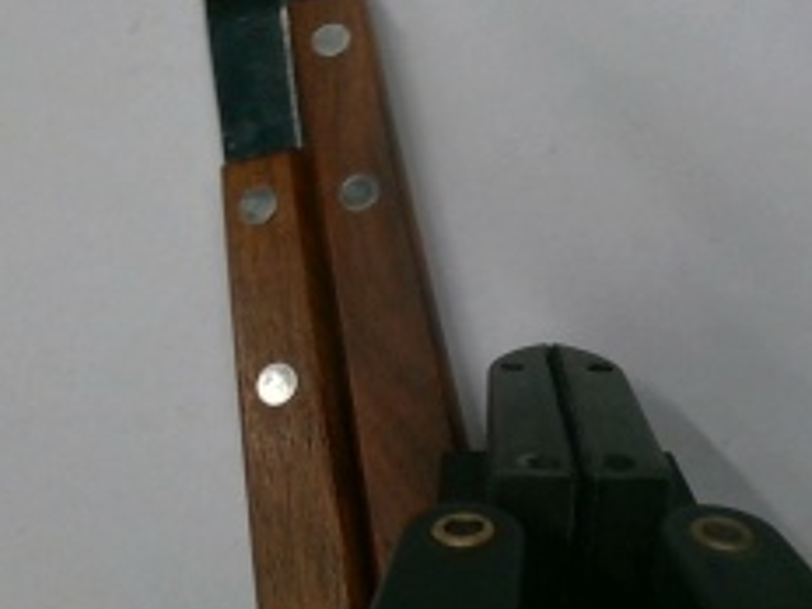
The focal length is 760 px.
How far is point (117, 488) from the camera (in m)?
0.11
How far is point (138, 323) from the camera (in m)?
0.12
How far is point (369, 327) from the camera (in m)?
0.11
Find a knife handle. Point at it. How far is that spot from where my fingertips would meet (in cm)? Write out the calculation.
Where the fingertips would meet: pixel (532, 394), depth ≈ 11.2 cm
Knife handle: pixel (309, 554), depth ≈ 9.8 cm
Ahead = object depth - fingertip depth = 9.8 - 11.2 = -1.4 cm
Right of the fingertips ≈ -3.0 cm
Down from the fingertips ≈ 2.0 cm
Straight-line distance = √(ahead² + right² + down²) = √((-1.4)² + (-3.0)² + 2.0²) = 3.9 cm
